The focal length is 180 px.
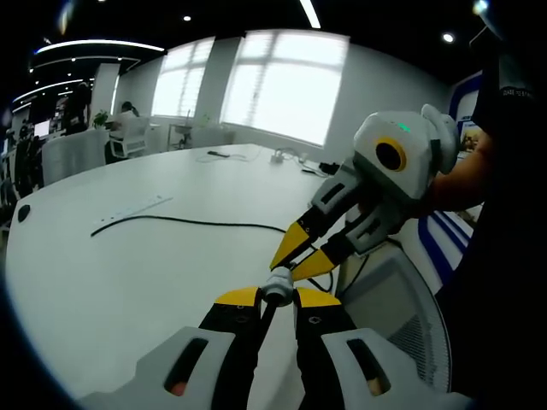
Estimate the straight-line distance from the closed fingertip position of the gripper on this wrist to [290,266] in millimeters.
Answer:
40

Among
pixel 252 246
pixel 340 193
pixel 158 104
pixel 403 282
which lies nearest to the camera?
pixel 340 193

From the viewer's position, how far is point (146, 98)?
3.25 meters

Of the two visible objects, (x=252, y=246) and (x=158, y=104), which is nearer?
(x=252, y=246)

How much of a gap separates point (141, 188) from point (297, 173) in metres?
1.00

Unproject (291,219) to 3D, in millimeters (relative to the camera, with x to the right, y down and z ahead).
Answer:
(52, 41, 637)

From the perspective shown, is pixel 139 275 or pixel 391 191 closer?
pixel 391 191

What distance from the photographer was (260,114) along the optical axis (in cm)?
242.4

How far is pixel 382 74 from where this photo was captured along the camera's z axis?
1542 mm

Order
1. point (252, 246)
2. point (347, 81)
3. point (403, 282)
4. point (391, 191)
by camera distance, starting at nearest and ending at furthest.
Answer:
1. point (391, 191)
2. point (403, 282)
3. point (252, 246)
4. point (347, 81)

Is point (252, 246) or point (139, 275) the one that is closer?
point (139, 275)

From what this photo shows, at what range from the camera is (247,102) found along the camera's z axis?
2.44 meters

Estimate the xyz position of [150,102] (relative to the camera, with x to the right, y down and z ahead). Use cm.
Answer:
(-325.3, -270.1, 322.8)

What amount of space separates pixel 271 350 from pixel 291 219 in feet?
1.48

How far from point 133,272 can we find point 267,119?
2.57 meters

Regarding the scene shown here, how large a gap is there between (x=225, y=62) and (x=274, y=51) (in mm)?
943

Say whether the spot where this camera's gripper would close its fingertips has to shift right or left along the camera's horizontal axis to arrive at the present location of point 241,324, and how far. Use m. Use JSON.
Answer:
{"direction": "left", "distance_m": 0.020}

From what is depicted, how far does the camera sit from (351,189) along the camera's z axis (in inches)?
6.20

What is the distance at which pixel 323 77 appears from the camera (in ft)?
6.21

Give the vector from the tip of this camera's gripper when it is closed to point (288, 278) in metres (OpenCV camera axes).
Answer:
(0.005, -0.007, 0.010)

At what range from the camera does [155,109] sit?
324.9cm

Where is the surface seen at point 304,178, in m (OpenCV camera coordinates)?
(0.183, -0.190, 1.182)

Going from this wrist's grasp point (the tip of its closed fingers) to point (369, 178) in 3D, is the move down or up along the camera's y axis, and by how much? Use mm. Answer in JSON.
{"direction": "up", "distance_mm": 87}

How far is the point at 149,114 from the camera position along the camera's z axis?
3.34 meters

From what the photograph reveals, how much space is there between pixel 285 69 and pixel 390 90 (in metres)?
1.47

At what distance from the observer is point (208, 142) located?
1729 millimetres

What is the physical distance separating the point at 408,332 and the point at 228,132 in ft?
9.77
